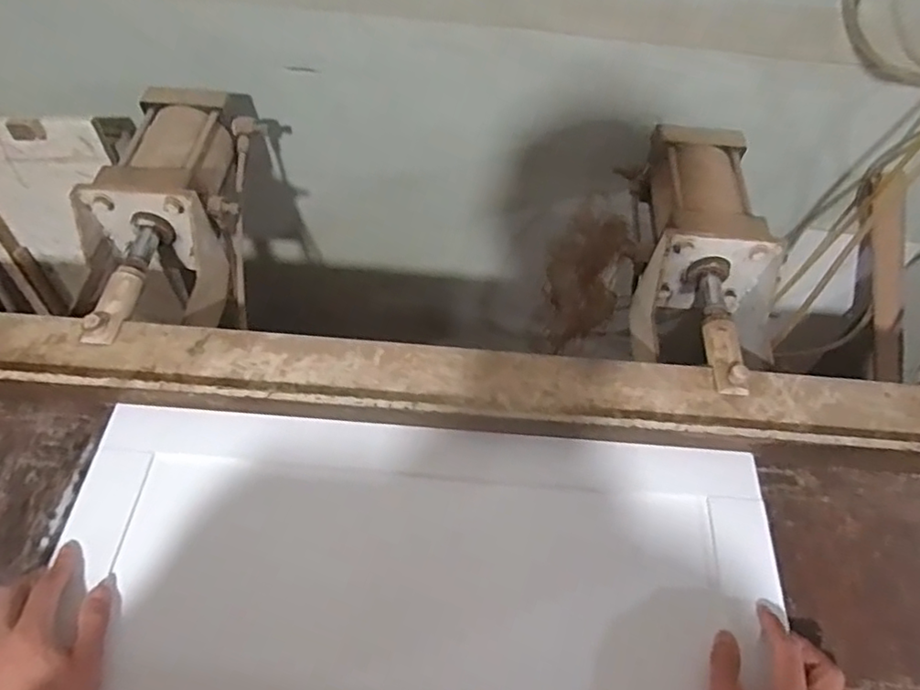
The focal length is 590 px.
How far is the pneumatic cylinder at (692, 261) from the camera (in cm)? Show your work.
Endpoints: (702, 127), (720, 394)
True span: about 33.7 cm
Span in the image = sqrt((720 - 702)^2 + (394 - 127)^2) = 268 px
Depth = focal length * true span / span in the image = 590 * 33.7 / 268 = 74.2 cm
